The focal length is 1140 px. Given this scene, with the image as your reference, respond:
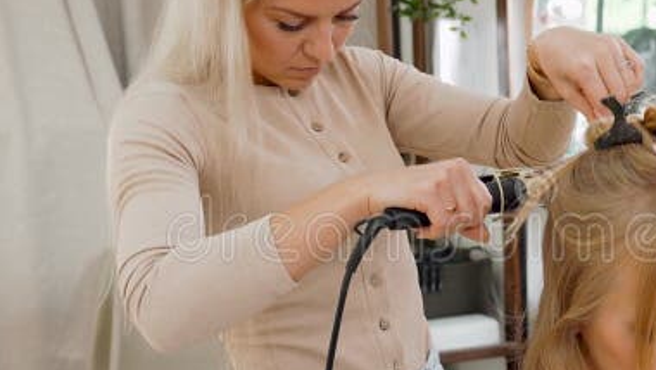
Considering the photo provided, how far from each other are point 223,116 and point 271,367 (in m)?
0.26

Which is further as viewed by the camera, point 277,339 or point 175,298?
point 277,339

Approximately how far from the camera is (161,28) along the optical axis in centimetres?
123

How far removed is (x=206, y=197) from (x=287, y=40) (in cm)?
19

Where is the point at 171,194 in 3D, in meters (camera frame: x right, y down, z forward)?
(-0.14, 0.01, 1.05)

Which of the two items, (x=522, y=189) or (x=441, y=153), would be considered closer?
(x=522, y=189)

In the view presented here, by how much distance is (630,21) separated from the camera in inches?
114

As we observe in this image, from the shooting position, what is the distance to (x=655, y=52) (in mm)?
2903

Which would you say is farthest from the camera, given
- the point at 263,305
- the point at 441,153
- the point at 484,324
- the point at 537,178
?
the point at 484,324

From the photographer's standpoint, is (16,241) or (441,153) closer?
(441,153)

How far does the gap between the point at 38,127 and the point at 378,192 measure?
2.21m

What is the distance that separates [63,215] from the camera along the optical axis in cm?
305

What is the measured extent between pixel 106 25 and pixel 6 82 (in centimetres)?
34

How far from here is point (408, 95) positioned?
137 centimetres

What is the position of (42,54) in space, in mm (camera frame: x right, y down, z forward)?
(-726, -332, 2995)

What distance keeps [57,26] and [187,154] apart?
1984 millimetres

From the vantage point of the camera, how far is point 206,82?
45.4 inches

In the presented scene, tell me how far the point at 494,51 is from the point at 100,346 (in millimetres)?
1228

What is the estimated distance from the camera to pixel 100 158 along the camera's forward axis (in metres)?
3.07

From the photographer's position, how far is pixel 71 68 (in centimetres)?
302

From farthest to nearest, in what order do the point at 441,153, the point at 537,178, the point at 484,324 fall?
1. the point at 484,324
2. the point at 441,153
3. the point at 537,178

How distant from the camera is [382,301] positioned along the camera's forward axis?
1.21 m

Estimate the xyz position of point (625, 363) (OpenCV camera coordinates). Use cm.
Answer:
(30, 18, 114)
